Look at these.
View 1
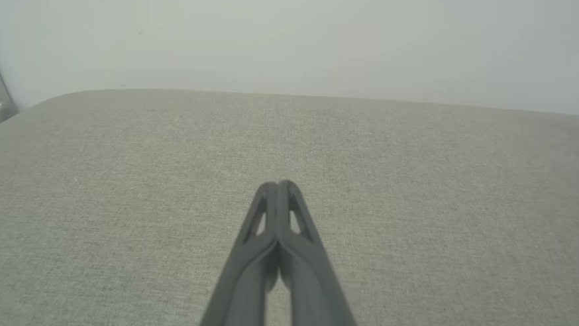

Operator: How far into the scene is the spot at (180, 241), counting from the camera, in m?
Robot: 0.234 m.
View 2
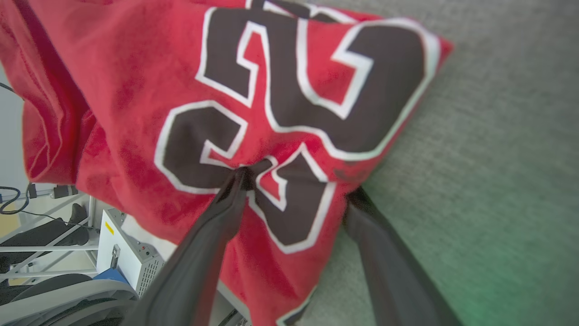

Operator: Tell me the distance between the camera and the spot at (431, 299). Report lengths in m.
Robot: 0.054 m.
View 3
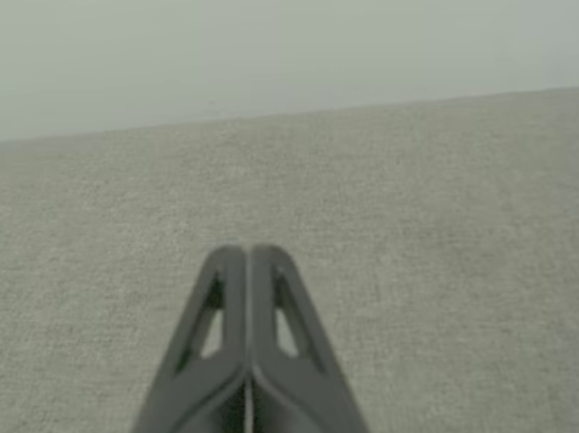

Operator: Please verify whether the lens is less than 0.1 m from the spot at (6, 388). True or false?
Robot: False.
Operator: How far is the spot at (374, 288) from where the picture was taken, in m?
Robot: 0.299 m.
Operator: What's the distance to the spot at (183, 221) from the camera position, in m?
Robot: 0.359 m.
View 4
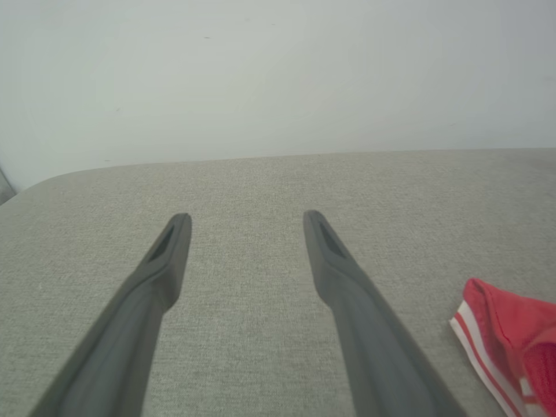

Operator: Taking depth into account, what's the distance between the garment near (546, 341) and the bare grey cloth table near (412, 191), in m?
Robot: 0.207 m.
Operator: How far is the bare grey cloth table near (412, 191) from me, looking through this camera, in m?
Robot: 0.317 m.
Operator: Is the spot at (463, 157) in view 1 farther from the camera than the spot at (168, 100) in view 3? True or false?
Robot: False.
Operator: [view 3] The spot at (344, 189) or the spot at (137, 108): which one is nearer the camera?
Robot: The spot at (344, 189).
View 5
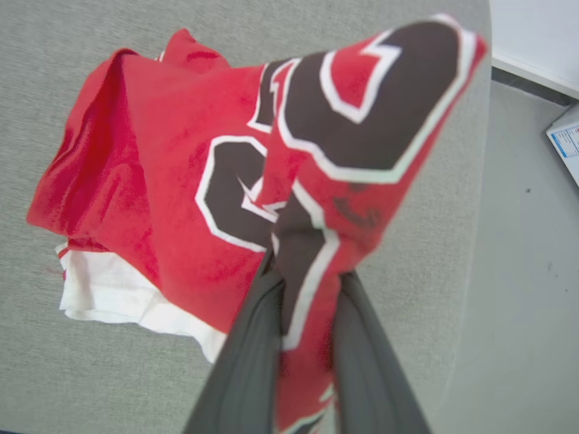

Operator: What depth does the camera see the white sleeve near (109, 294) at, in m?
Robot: 0.191 m.
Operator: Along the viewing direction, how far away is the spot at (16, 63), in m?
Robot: 0.191 m.
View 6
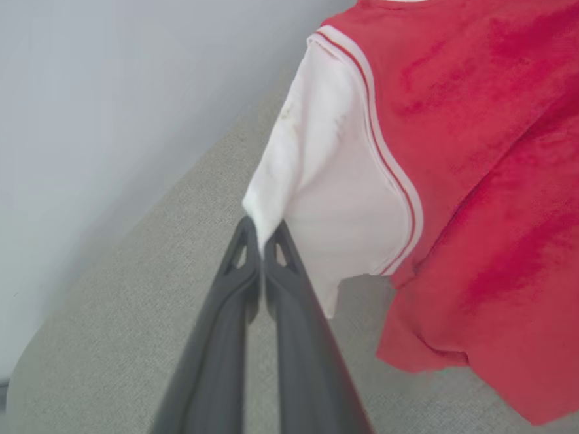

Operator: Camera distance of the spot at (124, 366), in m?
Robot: 0.319 m.
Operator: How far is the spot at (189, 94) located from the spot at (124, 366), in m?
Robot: 0.380 m.
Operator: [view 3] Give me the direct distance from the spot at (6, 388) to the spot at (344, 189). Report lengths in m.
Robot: 0.193 m.
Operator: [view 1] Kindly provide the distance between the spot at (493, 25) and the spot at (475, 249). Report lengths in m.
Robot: 0.538 m.
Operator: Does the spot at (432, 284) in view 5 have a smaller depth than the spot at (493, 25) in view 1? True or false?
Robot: True.
